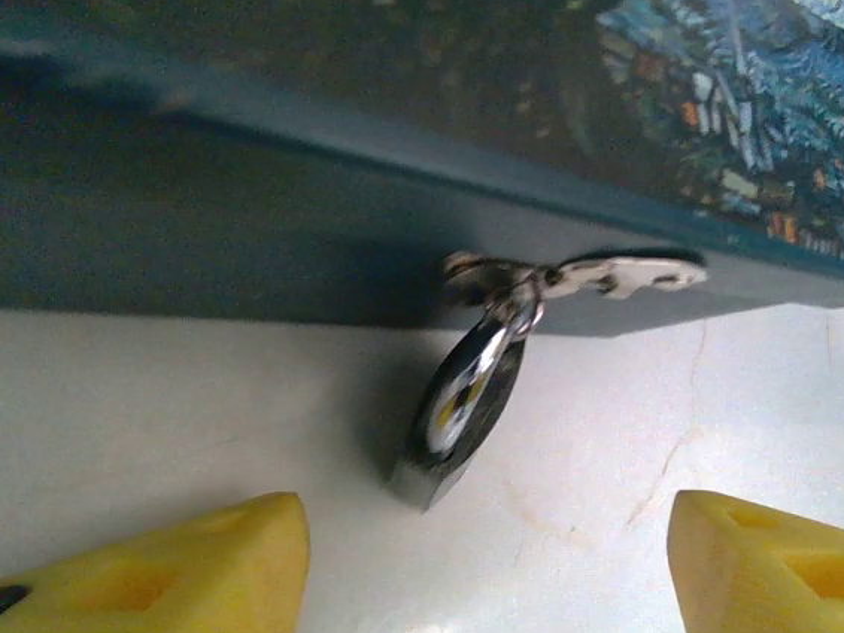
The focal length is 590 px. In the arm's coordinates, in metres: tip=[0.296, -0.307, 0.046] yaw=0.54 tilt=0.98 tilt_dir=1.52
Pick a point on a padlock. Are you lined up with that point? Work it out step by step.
Padlock: at (460, 414)
Where the gripper would land if it went straight down: (399, 512)
Gap right in the picture ~ -0.013 m, after correcting for the viewing angle (in raw pixels, the point is right of the landing spot)
Gap up in the picture ~ 0.015 m
Picture right, in the arm's axes = (cos(yaw), sin(yaw)) = (cos(0.54), sin(0.54)) = (0.858, 0.514)
Picture up, in the arm's axes = (-sin(yaw), cos(yaw)) = (-0.514, 0.858)
Move = gap right * picture right + gap up * picture up = -0.013 * (0.858, 0.514) + 0.015 * (-0.514, 0.858) = (-0.019, 0.006) m
New position = tip + move = (0.296, -0.307) + (-0.019, 0.006) = (0.277, -0.301) m
Length of the move = sqrt((-0.019)**2 + 0.006**2) = 0.01992 m
Lined up (within 0.02 m)? 0.01992 < 0.02, so yes
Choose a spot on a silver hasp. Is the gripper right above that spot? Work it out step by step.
Silver hasp: at (625, 273)
Where the gripper would land if it went straight down: (399, 512)
Gap right in the picture ~ -0.009 m, after correcting for the viewing angle (in raw pixels, the point is right of the landing spot)
Gap up in the picture ~ 0.030 m
Picture right, in the arm's axes = (cos(yaw), sin(yaw)) = (cos(0.54), sin(0.54)) = (0.858, 0.514)
Picture up, in the arm's axes = (-sin(yaw), cos(yaw)) = (-0.514, 0.858)
Move = gap right * picture right + gap up * picture up = -0.009 * (0.858, 0.514) + 0.030 * (-0.514, 0.858) = (-0.023, 0.021) m
New position = tip + move = (0.296, -0.307) + (-0.023, 0.021) = (0.273, -0.286) m
Length of the move = sqrt((-0.023)**2 + 0.021**2) = 0.031 m
Lined up (within 0.02 m)? 0.031 >= 0.02, so no
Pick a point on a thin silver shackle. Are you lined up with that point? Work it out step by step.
Thin silver shackle: at (504, 304)
Where the gripper would land if it went straight down: (399, 512)
Gap right in the picture ~ -0.011 m, after correcting for the viewing angle (in raw pixels, the point is right of the landing spot)
Gap up in the picture ~ 0.030 m
Picture right, in the arm's axes = (cos(yaw), sin(yaw)) = (cos(0.54), sin(0.54)) = (0.858, 0.514)
Picture up, in the arm's axes = (-sin(yaw), cos(yaw)) = (-0.514, 0.858)
Move = gap right * picture right + gap up * picture up = -0.011 * (0.858, 0.514) + 0.030 * (-0.514, 0.858) = (-0.025, 0.020) m
New position = tip + move = (0.296, -0.307) + (-0.025, 0.020) = (0.271, -0.287) m
Length of the move = sqrt((-0.025)**2 + 0.020**2) = 0.032 m
Lined up (within 0.02 m)? 0.032 >= 0.02, so no
